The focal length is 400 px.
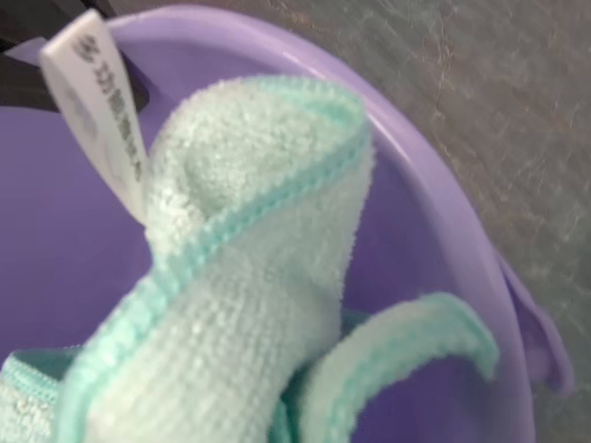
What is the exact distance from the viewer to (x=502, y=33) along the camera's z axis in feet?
1.21

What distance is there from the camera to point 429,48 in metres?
0.35

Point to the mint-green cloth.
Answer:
(230,316)

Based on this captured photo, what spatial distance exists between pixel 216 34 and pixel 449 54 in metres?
0.29

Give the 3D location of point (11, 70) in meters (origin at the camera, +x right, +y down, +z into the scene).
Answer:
(-0.078, -0.038, 0.101)

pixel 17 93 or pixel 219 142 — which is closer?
pixel 219 142

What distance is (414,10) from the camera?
355 mm

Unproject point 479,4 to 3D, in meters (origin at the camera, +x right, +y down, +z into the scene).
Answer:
(0.153, -0.173, 0.370)

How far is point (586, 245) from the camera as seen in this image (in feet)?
1.10

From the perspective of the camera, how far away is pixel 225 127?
7.3cm

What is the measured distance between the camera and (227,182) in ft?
0.23

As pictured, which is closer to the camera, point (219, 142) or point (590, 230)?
point (219, 142)

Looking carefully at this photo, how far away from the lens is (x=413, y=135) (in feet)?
0.37

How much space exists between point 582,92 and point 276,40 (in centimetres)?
35.9

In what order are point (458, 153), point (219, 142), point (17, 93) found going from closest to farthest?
point (219, 142) < point (17, 93) < point (458, 153)

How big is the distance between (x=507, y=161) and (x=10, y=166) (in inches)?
13.34

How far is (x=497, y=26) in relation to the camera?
369 mm

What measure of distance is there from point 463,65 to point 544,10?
98mm
